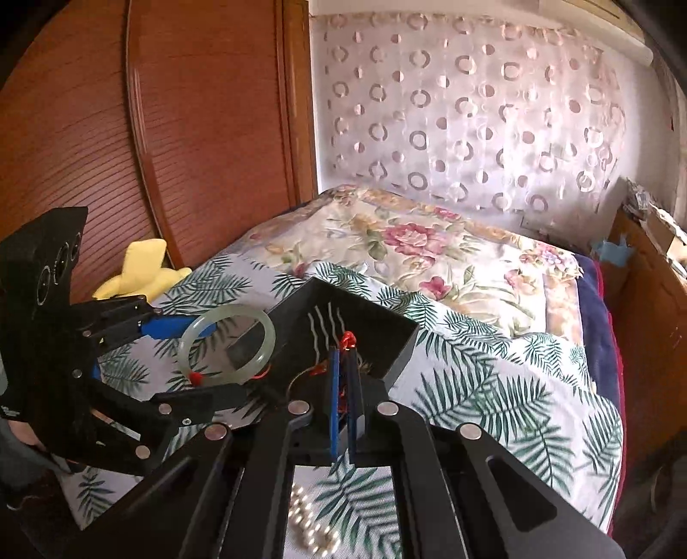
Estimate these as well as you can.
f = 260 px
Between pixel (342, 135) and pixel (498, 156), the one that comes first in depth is pixel (498, 156).
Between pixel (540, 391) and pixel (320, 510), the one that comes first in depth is pixel (320, 510).
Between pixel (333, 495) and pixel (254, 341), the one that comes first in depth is pixel (333, 495).
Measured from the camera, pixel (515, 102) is 1095 mm away.
